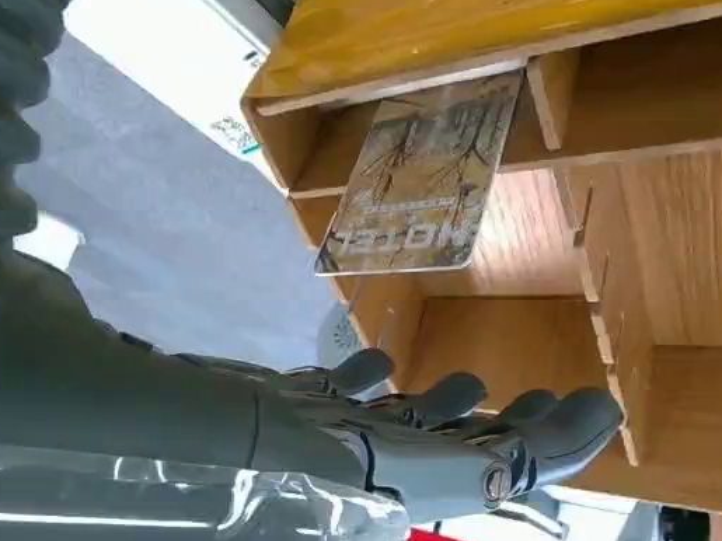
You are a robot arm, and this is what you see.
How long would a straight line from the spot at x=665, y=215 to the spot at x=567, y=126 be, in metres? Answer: 0.066 m
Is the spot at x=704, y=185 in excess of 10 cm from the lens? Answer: yep
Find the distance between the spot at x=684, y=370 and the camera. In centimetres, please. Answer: 22.0 cm
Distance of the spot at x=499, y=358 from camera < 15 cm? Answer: nope
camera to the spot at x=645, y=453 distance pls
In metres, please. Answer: 0.213 m
